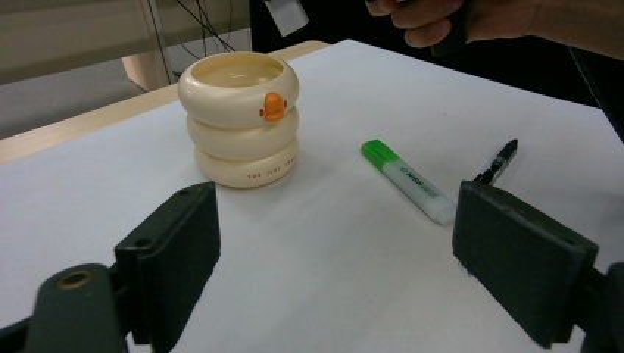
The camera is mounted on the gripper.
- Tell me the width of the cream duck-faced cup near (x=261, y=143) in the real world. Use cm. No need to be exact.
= 10
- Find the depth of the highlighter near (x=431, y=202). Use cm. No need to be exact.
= 28
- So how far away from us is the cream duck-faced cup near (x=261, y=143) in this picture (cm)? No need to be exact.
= 27
